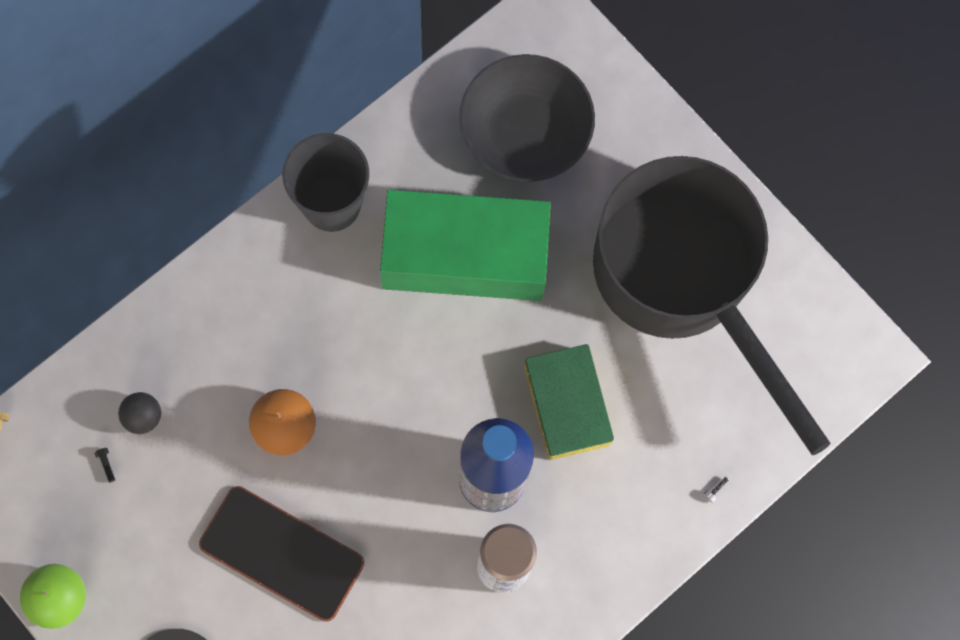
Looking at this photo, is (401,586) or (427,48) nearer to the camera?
(401,586)

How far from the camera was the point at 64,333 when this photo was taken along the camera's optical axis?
2.411 m

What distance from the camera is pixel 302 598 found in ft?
5.344

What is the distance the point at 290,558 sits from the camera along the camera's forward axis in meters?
1.638

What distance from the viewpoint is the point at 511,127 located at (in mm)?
1762

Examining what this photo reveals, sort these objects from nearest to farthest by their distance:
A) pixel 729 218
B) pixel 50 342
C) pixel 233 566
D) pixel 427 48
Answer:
1. pixel 233 566
2. pixel 729 218
3. pixel 50 342
4. pixel 427 48

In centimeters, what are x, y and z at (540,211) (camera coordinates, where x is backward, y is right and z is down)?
(-167.1, 6.2, -11.0)

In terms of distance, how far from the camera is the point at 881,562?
2539 mm

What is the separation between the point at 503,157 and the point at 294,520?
0.442 metres

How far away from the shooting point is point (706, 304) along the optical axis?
171.8 cm

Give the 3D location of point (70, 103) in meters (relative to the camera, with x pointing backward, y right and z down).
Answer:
(-1.849, -0.461, -0.243)

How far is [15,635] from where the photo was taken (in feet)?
8.138

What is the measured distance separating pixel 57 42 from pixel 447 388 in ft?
1.790

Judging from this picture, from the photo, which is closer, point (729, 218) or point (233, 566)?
point (233, 566)

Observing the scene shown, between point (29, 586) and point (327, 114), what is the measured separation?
1062 mm

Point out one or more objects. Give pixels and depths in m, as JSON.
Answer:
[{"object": "bolt", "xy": [105, 463], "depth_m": 1.656}, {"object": "ball", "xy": [139, 413], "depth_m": 1.637}]

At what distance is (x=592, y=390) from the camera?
1663 mm

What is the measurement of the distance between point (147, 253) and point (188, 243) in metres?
0.100
